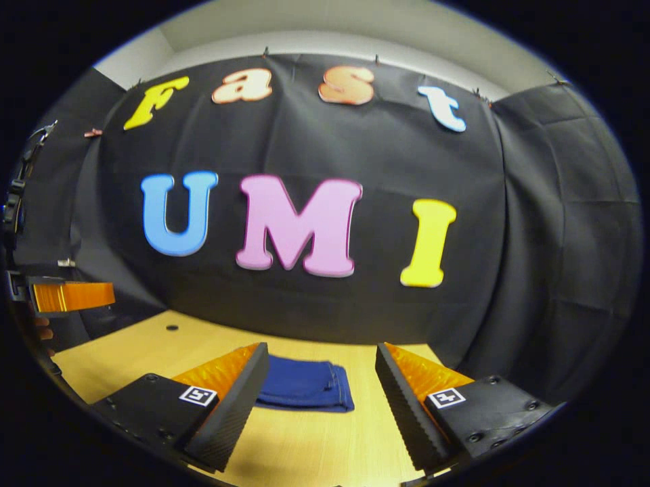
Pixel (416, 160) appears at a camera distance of 0.63 m.
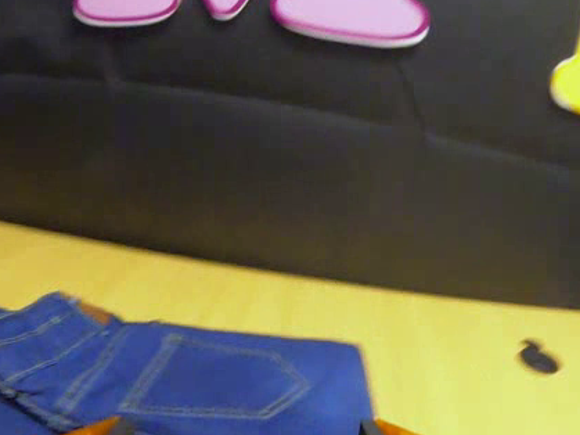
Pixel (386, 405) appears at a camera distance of 0.35 m.
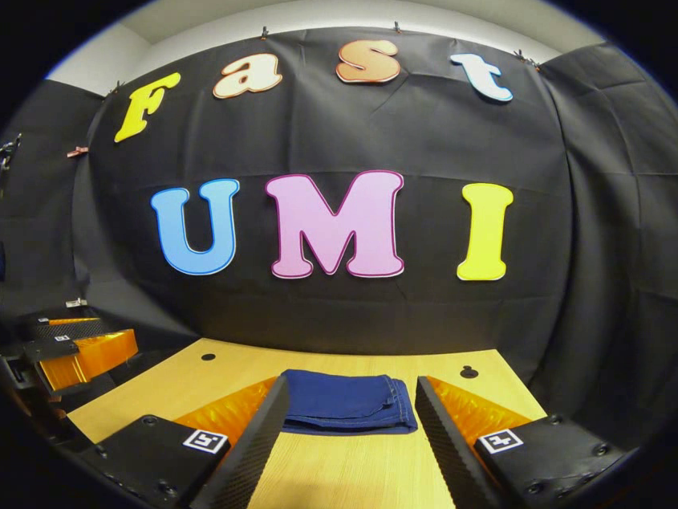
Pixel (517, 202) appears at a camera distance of 0.56 m.
